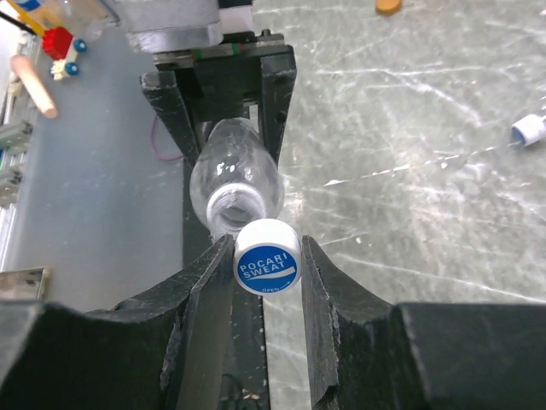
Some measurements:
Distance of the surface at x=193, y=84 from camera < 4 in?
Nope.
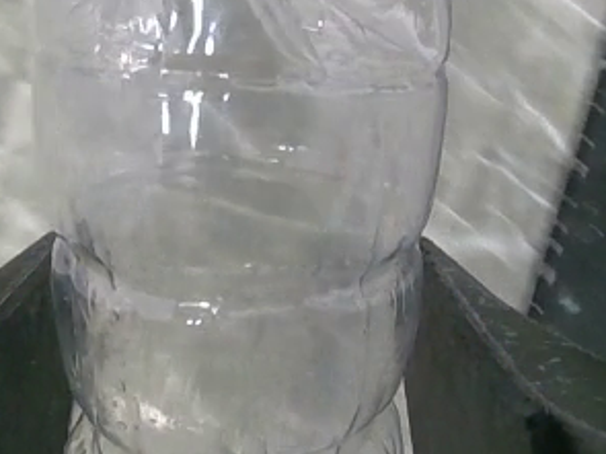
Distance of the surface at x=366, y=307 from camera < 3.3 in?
Nope.
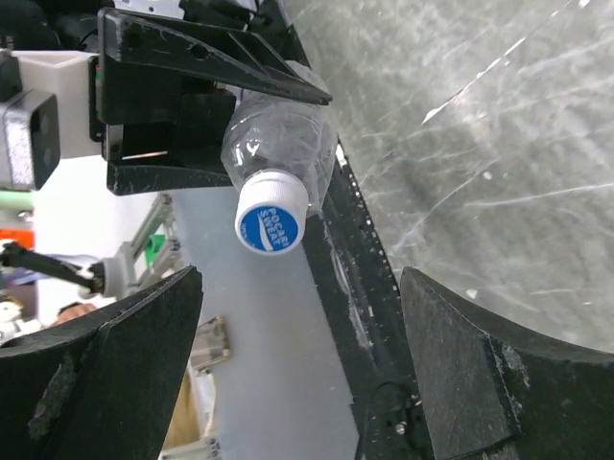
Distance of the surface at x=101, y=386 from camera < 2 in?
Nope.
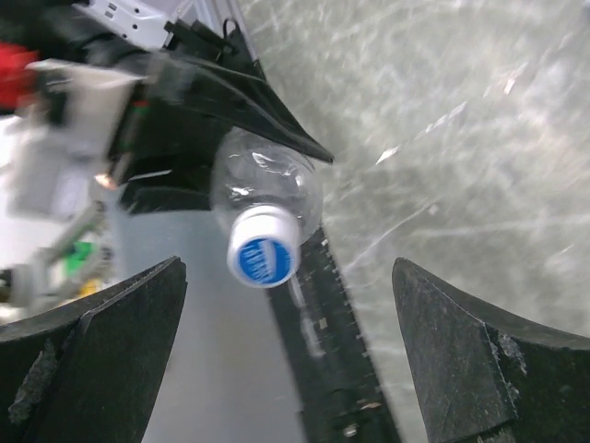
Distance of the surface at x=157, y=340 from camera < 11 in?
Yep.
